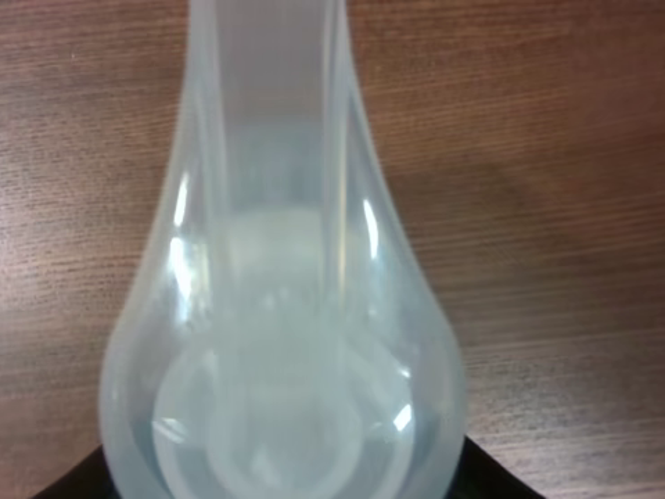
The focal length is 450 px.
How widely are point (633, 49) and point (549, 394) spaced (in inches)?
6.50

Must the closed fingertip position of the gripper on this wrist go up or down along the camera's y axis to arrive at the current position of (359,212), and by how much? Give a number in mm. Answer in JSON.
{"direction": "up", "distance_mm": 51}

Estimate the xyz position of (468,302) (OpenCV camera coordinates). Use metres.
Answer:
(0.063, 0.025, 0.216)

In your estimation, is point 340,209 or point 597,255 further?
point 597,255

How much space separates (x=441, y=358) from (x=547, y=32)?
0.16 m

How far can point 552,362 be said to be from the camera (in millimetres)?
223

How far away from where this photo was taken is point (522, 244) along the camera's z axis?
216mm

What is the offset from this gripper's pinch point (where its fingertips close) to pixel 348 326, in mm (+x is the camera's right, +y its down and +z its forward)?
(14, 0, 107)

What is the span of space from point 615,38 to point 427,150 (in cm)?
10.0

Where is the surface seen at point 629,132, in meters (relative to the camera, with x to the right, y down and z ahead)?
(0.137, -0.054, 0.218)

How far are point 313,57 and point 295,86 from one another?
0.01m

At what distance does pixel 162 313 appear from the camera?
19.7 centimetres

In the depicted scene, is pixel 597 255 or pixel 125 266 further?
pixel 597 255

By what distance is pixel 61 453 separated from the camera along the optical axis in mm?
202

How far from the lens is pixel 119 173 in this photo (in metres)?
0.19

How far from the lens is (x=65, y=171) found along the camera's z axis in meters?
0.19

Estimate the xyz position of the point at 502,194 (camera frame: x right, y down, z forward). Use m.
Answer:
(0.078, -0.025, 0.214)

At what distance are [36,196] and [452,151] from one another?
0.19m

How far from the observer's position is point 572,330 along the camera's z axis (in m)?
0.22

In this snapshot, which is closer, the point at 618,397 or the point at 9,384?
the point at 9,384

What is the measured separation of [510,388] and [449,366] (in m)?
0.03

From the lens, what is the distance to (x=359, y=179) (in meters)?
0.20

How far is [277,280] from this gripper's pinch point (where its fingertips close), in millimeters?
105

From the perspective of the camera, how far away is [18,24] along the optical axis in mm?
184

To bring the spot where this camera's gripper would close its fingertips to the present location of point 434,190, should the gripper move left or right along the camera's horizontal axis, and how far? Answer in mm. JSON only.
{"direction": "right", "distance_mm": 54}
